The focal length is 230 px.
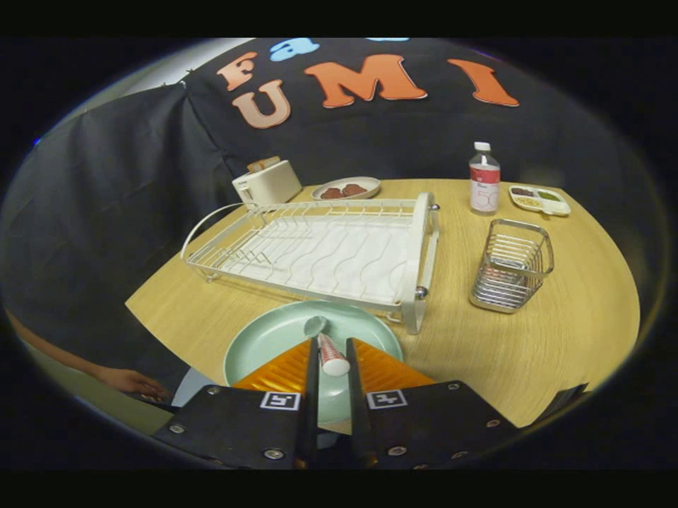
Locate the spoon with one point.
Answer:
(328, 346)

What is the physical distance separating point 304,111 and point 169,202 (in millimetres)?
773

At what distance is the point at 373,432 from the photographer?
0.05 metres

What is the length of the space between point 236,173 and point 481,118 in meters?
1.00

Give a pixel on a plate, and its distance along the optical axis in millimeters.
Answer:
[275, 339], 257 millimeters

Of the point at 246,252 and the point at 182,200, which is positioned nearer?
the point at 246,252

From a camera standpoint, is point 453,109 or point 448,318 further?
point 453,109

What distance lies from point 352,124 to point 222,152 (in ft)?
2.08

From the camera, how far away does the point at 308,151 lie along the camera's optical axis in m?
0.74

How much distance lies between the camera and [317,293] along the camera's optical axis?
250mm

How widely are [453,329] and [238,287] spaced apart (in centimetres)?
35.0

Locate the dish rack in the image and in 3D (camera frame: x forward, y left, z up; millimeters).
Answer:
(323, 254), at (403, 26, -1)

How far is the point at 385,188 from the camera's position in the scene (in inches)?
24.21

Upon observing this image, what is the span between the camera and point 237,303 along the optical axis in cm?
34.8

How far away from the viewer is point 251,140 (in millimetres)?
782

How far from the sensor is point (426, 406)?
59mm

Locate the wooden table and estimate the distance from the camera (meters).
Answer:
(500, 353), 0.179 meters

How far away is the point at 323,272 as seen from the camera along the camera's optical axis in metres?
0.36

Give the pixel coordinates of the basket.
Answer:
(512, 265)

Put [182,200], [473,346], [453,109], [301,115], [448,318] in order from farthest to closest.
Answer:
1. [182,200]
2. [301,115]
3. [453,109]
4. [448,318]
5. [473,346]

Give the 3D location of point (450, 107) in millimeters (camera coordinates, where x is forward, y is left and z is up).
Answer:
(452, -315, 461)

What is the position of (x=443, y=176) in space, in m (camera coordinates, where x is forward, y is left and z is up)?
(0.610, -0.317, 0.270)
